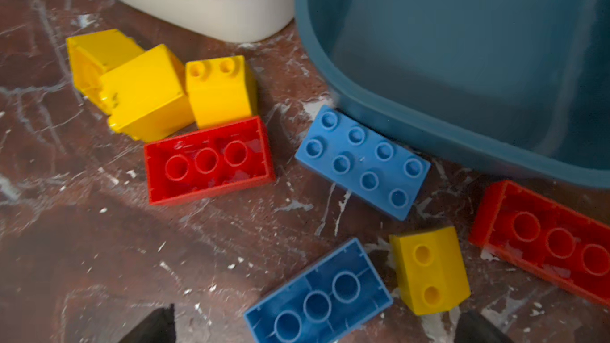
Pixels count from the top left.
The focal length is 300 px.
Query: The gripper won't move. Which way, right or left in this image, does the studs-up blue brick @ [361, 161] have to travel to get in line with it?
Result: left
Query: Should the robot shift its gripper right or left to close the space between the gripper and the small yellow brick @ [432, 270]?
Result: right
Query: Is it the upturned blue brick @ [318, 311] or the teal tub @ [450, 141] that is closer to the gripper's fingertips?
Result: the upturned blue brick
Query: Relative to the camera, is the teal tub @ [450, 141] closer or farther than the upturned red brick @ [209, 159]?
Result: closer
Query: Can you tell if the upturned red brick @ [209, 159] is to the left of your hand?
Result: yes
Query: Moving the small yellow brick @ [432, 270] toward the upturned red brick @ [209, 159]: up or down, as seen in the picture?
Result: up
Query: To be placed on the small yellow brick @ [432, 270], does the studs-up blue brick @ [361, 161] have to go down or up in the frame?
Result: down
